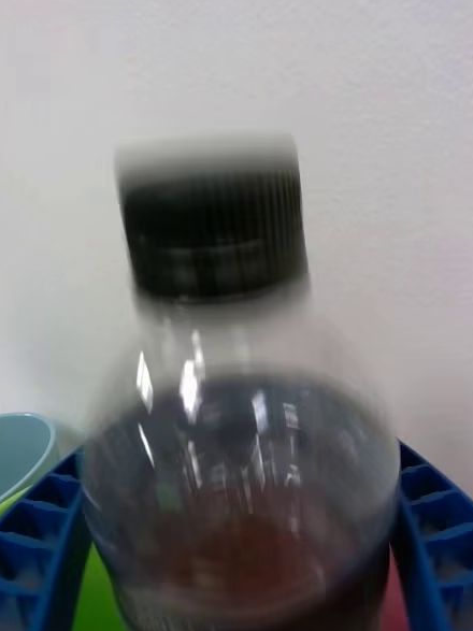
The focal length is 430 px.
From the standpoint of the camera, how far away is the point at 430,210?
166 mm

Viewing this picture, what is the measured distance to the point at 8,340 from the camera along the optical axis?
0.414 m

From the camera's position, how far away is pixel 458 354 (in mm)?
181

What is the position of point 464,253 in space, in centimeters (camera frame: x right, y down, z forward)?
(9.0, -2.5, 16.5)

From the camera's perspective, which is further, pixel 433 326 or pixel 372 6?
pixel 433 326

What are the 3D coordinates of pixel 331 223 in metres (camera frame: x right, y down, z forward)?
(0.043, -0.042, 0.190)

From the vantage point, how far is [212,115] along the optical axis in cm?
20.3

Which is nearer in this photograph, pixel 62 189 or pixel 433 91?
pixel 433 91

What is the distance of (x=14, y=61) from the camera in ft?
0.887

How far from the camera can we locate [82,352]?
1.130 ft

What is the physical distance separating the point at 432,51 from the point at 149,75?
5.37 inches

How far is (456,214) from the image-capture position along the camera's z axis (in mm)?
162

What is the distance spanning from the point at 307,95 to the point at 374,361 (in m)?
0.123

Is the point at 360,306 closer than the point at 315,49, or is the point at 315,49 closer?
the point at 315,49

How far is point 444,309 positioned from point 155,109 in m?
0.174

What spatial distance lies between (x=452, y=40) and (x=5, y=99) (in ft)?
0.924

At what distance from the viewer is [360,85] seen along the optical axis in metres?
0.164
